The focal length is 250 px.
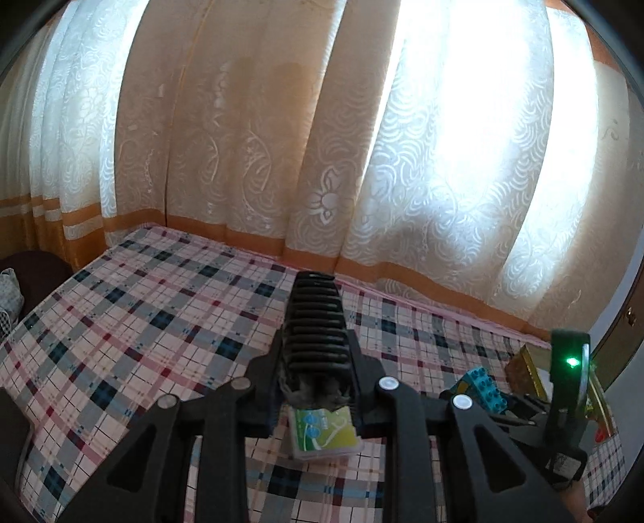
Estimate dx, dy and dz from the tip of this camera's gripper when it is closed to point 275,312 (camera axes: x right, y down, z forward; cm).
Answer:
(-4.6, 0.9, 15.7)

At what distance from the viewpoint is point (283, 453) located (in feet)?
0.497

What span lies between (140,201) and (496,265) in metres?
0.624

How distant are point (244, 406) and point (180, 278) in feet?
0.887

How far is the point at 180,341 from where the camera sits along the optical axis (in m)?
0.212

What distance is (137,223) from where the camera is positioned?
374 mm

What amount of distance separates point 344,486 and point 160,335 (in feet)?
0.714

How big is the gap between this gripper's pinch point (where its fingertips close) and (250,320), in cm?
15.3

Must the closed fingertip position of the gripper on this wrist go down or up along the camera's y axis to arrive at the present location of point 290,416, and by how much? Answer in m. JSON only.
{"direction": "down", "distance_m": 0.082}

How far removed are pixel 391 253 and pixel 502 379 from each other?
0.272 metres

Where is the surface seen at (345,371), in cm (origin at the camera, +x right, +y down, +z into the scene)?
(1.1, 3.5, 8.4)

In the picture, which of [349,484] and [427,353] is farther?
[427,353]

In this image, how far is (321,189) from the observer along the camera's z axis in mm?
312

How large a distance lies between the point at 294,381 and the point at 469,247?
0.353m

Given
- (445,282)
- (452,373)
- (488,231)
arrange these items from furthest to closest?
(445,282) → (488,231) → (452,373)

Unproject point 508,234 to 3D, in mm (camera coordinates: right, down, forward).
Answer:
(292, -61, 283)

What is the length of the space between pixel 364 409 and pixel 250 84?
1.194ft

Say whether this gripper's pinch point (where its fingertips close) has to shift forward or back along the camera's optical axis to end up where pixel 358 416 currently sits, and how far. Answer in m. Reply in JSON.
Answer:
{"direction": "back", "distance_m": 0.061}

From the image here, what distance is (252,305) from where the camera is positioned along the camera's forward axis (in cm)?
28.4

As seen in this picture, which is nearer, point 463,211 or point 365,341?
point 365,341

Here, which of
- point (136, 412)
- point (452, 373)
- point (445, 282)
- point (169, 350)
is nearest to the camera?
point (136, 412)

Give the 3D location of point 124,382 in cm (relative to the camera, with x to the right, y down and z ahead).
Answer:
(-16.6, 9.4, 15.2)

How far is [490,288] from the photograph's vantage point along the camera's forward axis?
1.160 ft

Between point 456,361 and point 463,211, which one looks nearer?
point 456,361

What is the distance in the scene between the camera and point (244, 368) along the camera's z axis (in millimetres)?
211

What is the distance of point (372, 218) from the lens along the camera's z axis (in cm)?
31.9

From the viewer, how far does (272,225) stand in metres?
0.365
